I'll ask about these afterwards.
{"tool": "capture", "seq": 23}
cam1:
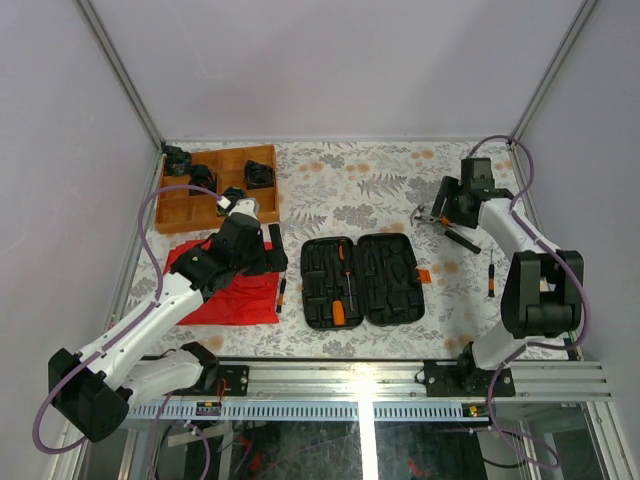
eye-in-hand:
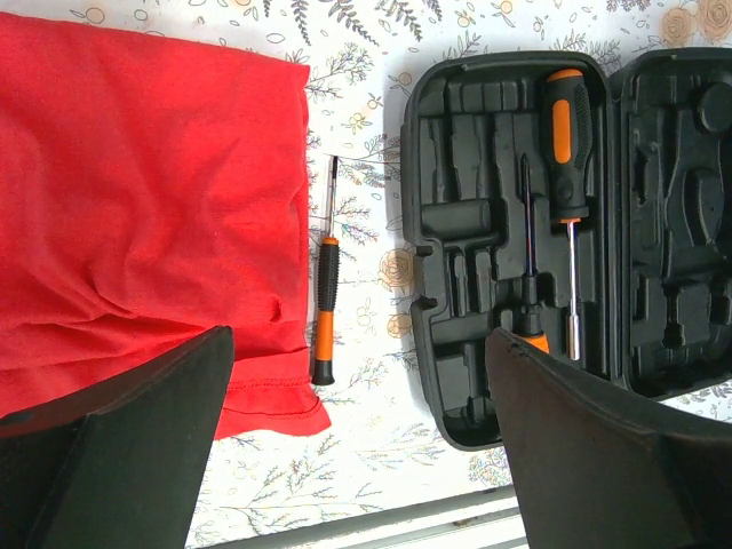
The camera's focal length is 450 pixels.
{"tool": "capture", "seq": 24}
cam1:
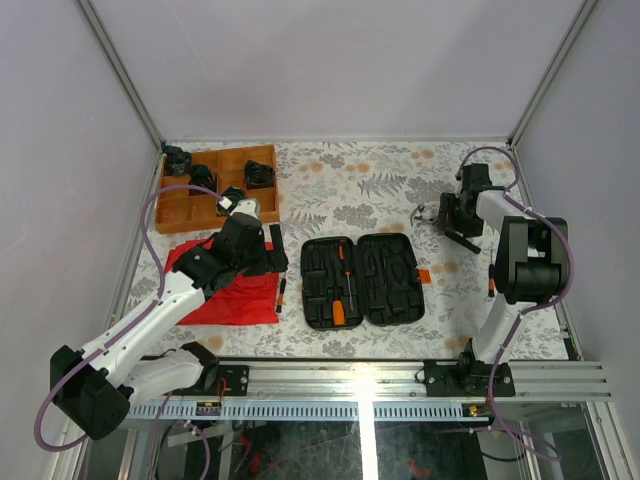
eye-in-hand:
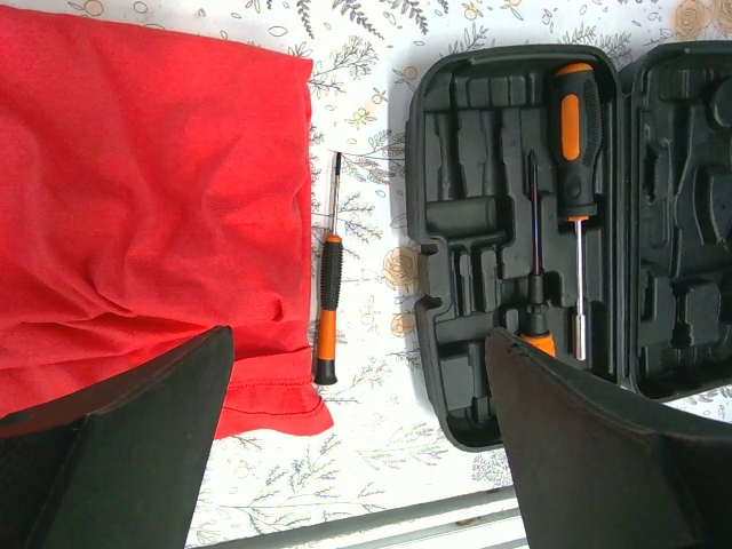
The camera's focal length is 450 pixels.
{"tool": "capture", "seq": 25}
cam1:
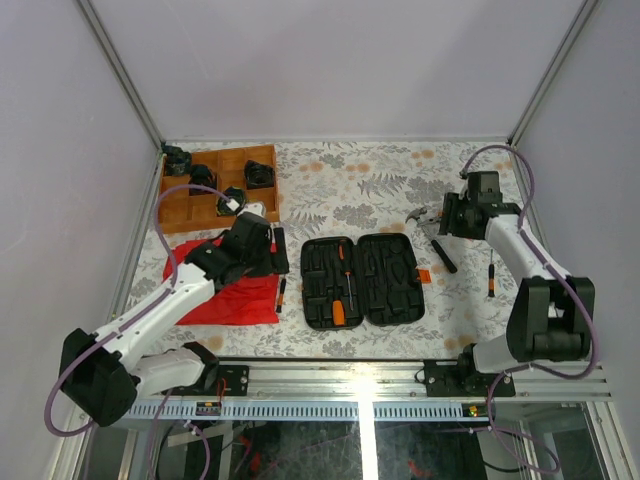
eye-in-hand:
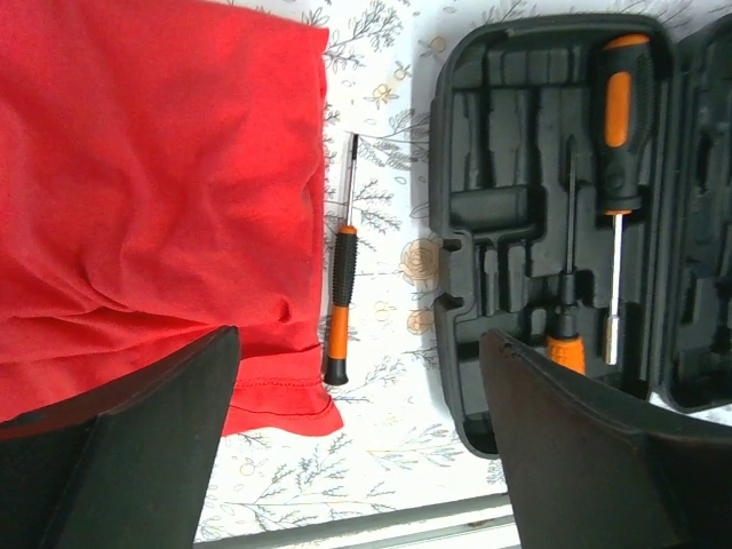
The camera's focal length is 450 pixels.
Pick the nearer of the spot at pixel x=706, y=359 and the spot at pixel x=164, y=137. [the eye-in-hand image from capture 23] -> spot at pixel x=164, y=137
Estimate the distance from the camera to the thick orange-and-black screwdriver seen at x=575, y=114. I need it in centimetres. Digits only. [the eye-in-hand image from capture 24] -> 27.2
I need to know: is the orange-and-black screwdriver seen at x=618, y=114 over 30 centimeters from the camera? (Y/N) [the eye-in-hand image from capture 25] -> N
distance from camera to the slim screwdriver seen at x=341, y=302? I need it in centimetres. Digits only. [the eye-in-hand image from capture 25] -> 25.5
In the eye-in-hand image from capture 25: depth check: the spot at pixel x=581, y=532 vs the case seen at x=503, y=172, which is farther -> case seen at x=503, y=172
